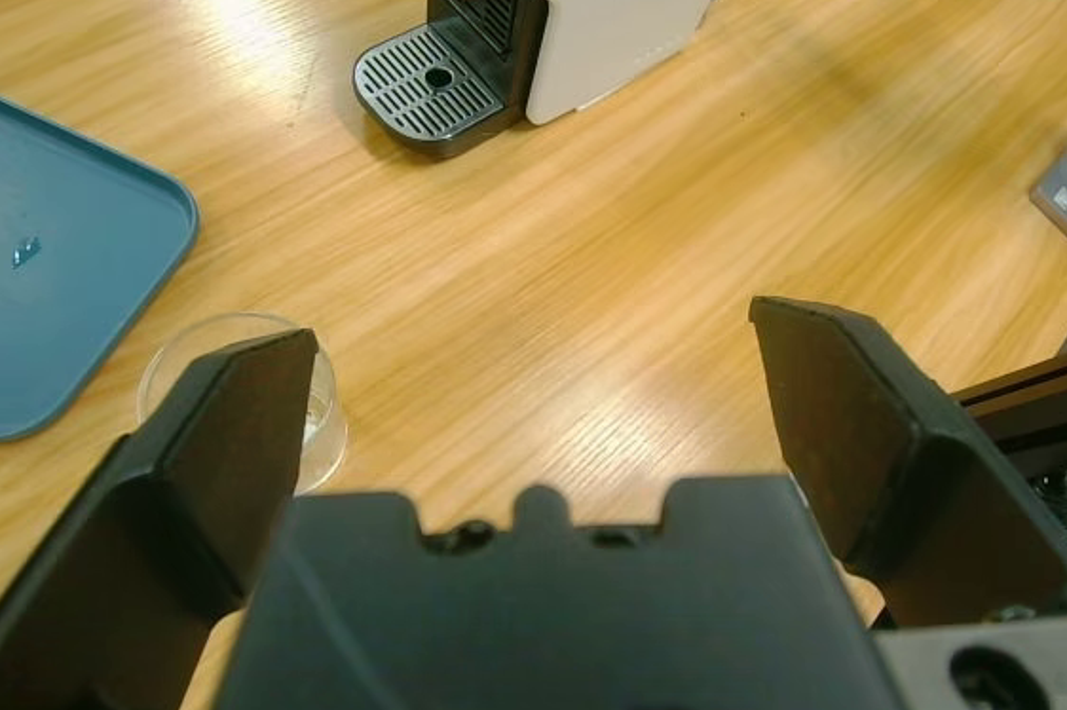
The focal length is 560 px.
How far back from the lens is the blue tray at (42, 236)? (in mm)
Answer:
311 millimeters
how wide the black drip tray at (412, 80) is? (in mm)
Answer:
81 millimeters
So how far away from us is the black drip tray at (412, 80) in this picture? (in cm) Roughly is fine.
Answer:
37 centimeters
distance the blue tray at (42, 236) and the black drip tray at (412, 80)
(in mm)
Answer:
234 millimeters
